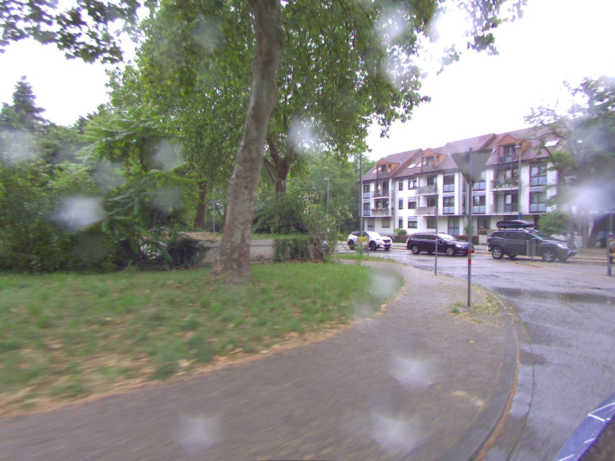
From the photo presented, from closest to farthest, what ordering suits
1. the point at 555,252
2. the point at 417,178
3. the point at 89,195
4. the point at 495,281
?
the point at 89,195 < the point at 495,281 < the point at 555,252 < the point at 417,178

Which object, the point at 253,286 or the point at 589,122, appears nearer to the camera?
the point at 253,286

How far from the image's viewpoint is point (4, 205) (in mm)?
9808

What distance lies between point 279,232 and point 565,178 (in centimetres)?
2870

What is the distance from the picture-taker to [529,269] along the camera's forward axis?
15.5m

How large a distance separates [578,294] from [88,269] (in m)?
12.9

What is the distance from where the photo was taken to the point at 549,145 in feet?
112

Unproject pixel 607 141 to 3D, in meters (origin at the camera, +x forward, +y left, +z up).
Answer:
(29.98, -22.91, 6.60)

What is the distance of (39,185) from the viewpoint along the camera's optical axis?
10.3 m

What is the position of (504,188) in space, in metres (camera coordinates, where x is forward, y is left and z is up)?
(44.65, -22.58, 4.60)

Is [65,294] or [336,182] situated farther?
[336,182]

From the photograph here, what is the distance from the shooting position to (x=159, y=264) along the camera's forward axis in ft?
39.7

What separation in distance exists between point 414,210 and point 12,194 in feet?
165

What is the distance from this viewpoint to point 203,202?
1324 cm

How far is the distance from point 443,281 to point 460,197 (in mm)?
38605

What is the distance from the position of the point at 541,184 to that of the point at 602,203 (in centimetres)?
780

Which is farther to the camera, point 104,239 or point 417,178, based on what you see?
point 417,178

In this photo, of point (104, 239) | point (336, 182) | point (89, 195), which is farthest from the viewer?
point (336, 182)

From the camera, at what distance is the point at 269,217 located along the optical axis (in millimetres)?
18063

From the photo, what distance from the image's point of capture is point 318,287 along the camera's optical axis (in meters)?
8.20

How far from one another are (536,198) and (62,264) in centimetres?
4402

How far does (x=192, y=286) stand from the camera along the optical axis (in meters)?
7.20

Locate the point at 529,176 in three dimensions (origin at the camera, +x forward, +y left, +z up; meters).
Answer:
(41.39, -23.61, 5.54)
